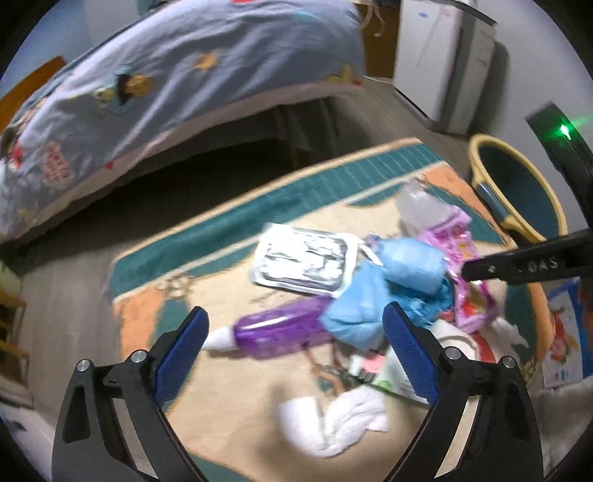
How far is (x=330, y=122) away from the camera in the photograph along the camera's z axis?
0.458 meters

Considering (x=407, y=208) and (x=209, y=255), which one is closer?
(x=407, y=208)

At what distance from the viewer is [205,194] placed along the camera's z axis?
23.67 inches

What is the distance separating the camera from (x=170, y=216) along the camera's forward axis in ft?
1.872

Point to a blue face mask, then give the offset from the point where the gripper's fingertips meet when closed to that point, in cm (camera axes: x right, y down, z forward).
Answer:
[386, 286], offset (6.8, -0.4, 3.2)

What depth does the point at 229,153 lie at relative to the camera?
2.253 ft

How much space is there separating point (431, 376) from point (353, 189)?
24.2 centimetres

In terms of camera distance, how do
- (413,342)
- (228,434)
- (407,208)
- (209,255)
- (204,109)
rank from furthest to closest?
(204,109)
(209,255)
(407,208)
(228,434)
(413,342)

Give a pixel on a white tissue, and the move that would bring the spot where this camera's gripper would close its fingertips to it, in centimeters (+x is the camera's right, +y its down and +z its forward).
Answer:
(334, 419), offset (3.1, 10.7, 1.4)

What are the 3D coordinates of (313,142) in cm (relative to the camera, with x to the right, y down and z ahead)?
(3.8, -23.3, 48.0)

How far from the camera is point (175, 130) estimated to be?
352 mm

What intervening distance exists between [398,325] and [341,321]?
0.063 metres

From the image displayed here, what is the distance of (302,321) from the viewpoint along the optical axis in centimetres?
17.8

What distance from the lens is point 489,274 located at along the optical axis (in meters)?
0.126

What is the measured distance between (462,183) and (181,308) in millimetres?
402

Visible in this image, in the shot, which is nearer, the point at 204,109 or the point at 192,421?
the point at 192,421

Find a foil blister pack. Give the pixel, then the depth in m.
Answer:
(304, 260), 0.221 m

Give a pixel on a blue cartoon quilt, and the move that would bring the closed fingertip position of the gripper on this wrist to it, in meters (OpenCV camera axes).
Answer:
[167,82], offset (-0.240, -0.338, 0.161)

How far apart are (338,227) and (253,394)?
18.8cm

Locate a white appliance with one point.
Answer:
[441,59]

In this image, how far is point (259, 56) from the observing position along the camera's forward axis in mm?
271

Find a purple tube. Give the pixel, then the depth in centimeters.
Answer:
(274, 328), 17.5 centimeters

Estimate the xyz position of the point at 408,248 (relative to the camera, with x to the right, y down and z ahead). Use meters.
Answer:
(0.086, 0.003, 0.161)
